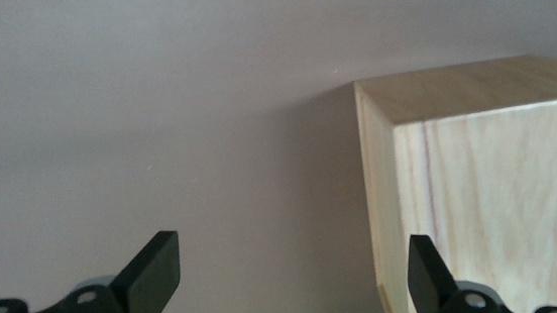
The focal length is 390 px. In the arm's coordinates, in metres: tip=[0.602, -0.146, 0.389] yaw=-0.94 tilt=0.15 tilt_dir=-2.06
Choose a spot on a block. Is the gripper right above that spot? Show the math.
Block: at (505, 160)
Where the gripper would land: (292, 91)
Error right in the picture ≈ 0.198 m
Error up in the picture ≈ -0.034 m
Picture right, in the arm's axes = (cos(yaw), sin(yaw)) = (cos(-0.94), sin(-0.94)) = (0.590, -0.808)
Picture up, in the arm's axes = (-sin(yaw), cos(yaw)) = (0.808, 0.590)
Move = error right × picture right + error up × picture up = 0.198 × (0.590, -0.808) + (-0.034) × (0.808, 0.590) = (0.089, -0.180) m
Target = tip + move = (0.602, -0.146) + (0.089, -0.180) = (0.691, -0.326) m
Distance to move = √(0.089² + (-0.180)²) = 0.201 m
Lined up (within 0.02 m)? 0.201 ≥ 0.02, so no
